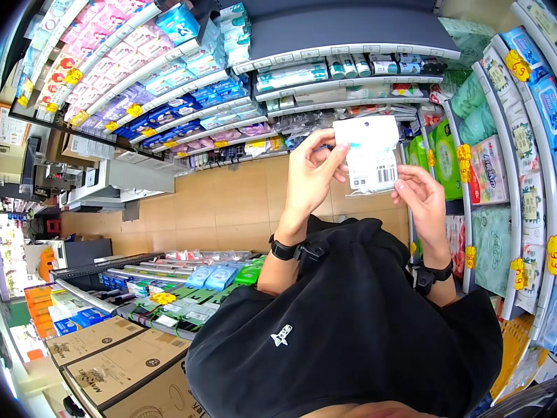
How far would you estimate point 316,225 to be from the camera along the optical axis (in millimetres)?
741

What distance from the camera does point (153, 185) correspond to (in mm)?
1767

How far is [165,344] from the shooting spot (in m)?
0.371

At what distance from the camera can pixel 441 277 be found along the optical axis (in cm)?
30.2

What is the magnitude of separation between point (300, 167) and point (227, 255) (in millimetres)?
1437

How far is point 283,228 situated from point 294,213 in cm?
3.9

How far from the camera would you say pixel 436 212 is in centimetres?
26.1

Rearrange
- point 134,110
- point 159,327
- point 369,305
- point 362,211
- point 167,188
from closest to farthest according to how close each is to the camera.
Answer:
1. point 369,305
2. point 159,327
3. point 134,110
4. point 362,211
5. point 167,188

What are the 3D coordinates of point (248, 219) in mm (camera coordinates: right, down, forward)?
(-243, 86, 1732)

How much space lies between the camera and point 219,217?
1834 mm

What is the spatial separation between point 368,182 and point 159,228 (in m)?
2.172

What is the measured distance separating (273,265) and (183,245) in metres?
1.686

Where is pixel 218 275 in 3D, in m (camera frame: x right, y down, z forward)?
(-0.235, 0.257, 0.788)

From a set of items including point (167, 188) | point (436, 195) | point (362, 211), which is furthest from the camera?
point (167, 188)

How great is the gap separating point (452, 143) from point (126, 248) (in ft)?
10.363

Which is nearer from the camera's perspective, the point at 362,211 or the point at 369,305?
the point at 369,305

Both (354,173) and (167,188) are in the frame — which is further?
(167,188)

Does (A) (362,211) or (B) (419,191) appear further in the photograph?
(A) (362,211)

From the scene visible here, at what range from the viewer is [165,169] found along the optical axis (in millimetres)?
1736

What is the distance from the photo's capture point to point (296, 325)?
27.2 cm

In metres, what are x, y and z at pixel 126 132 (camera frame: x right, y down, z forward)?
(-0.918, -0.453, 0.999)

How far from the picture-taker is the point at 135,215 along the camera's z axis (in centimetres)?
208.8

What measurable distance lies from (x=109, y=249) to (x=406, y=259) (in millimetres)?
3021
